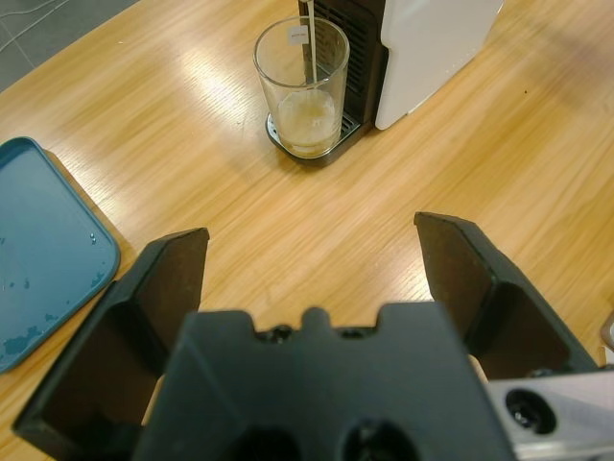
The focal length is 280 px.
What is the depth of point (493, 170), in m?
0.29
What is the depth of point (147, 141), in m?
0.32
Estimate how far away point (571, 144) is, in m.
0.30
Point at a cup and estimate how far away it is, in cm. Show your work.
Pixel: (303, 91)
Edge pixels: (261, 82), (344, 91)
Size in the image = sqrt((344 - 261)^2 + (91 - 82)^2) = 83 px
Physical size: about 6.5 cm
Depth = focal length * physical size / size in the image = 280 * 6.5 / 83 = 21.9 cm
